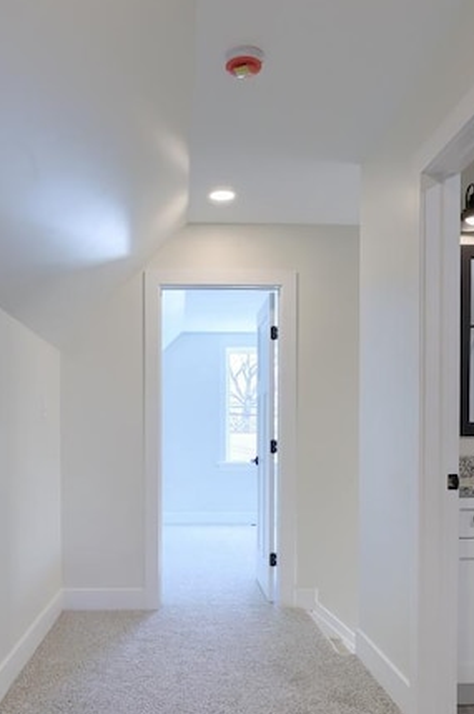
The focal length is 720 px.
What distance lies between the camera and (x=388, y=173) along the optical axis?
2.98 m

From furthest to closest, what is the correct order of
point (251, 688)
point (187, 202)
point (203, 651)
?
point (187, 202) > point (203, 651) > point (251, 688)

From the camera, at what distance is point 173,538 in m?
7.35

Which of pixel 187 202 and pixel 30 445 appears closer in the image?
pixel 30 445

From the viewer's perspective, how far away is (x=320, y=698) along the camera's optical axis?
2.59 m

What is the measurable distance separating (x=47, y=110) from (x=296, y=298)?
2.52 m

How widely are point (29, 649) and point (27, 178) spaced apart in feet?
6.60

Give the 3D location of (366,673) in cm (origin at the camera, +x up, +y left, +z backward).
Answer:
(-133, -54, -288)

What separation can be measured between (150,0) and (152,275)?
231 centimetres

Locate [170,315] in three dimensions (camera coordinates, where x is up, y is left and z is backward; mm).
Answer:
(380, 724, -7881)

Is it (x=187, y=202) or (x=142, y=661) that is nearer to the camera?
(x=142, y=661)

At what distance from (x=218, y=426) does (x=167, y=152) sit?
622 centimetres

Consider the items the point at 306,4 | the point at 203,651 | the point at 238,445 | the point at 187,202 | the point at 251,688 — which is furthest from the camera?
the point at 238,445

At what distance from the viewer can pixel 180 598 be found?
171 inches

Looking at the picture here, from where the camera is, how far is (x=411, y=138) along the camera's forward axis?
8.88 ft

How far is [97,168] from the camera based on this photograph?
2.60 metres

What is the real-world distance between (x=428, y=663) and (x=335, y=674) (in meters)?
0.66

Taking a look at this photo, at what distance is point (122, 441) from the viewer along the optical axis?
4.20 m

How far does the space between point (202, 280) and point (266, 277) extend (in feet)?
1.26

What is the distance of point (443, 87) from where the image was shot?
2403 millimetres

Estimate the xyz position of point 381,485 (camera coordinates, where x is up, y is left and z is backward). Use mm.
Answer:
(-528, -574, -2872)

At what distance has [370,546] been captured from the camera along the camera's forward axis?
9.75 feet

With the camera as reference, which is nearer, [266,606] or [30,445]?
[30,445]
